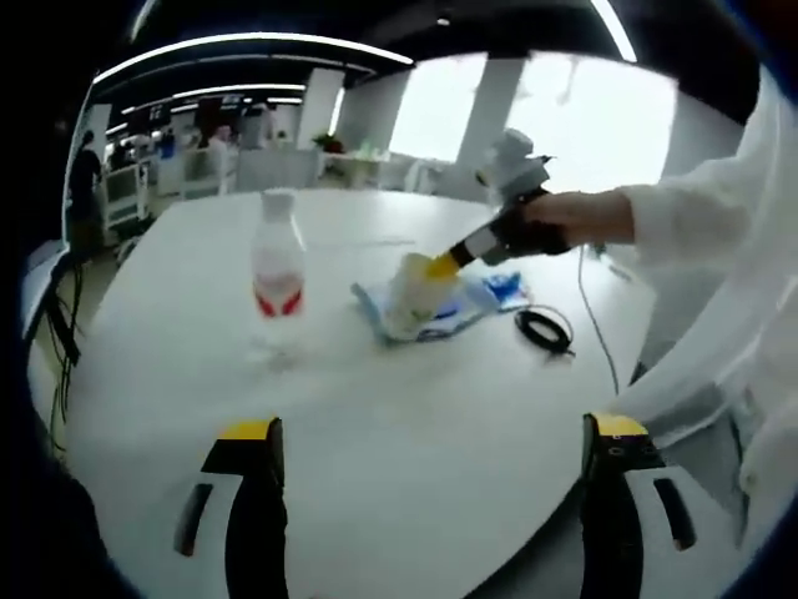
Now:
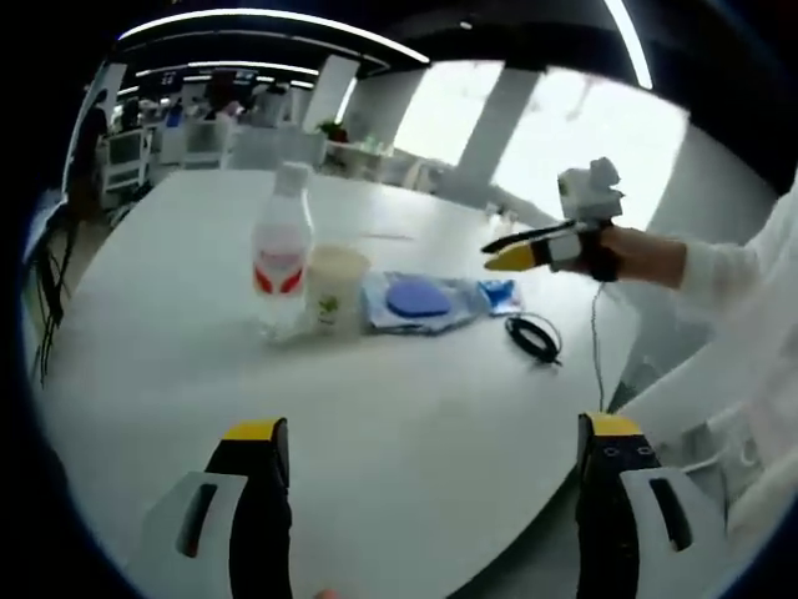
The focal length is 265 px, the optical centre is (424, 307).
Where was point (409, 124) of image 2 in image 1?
[402, 126]
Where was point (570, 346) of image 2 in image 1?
[580, 334]
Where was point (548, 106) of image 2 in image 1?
[537, 91]
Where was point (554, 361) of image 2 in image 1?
[566, 351]
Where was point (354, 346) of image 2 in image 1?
[363, 357]
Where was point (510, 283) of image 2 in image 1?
[516, 276]
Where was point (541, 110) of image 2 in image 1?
[531, 96]
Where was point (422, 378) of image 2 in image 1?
[431, 383]
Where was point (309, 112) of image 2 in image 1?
[302, 127]
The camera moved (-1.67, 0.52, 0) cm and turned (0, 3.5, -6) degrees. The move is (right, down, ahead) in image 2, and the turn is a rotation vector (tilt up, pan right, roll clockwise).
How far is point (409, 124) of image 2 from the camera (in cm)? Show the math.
In image 1: (402, 126)
Lens distortion: too large to triangulate
Depth ≈ 354.1 cm
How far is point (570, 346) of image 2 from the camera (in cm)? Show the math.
In image 1: (580, 334)
Lens distortion: too large to triangulate
Depth ≈ 50.2 cm
